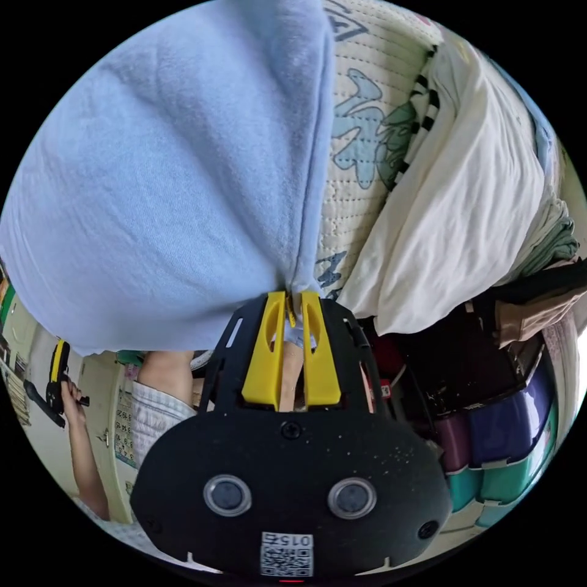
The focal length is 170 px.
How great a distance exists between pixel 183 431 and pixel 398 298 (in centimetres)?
17.7

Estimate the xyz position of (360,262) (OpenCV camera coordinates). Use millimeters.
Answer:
(52, -29, 130)

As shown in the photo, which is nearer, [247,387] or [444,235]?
[247,387]

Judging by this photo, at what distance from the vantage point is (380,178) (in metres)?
0.085

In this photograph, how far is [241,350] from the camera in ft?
0.250

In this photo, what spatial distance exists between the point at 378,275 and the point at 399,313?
0.169ft

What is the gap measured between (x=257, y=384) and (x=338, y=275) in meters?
0.113

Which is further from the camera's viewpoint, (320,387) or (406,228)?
(406,228)

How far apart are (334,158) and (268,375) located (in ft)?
0.367

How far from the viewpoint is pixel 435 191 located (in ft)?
0.227

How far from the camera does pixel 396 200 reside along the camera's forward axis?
0.290 feet

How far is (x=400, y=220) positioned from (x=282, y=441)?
0.435 feet

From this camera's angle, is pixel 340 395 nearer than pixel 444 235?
Yes

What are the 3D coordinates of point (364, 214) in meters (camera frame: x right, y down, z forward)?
(0.047, -0.057, 0.106)

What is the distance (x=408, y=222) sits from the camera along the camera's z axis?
0.305ft

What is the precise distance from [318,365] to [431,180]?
0.392ft

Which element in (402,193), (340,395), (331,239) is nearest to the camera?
(340,395)

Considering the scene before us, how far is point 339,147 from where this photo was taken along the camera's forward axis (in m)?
0.069

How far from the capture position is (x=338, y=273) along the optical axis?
0.146m

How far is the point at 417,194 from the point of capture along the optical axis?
78 mm

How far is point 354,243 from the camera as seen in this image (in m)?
0.126

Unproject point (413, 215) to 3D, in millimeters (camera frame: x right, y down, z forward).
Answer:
(75, -53, 88)

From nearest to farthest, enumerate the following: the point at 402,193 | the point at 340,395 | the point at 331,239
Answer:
the point at 340,395 < the point at 402,193 < the point at 331,239
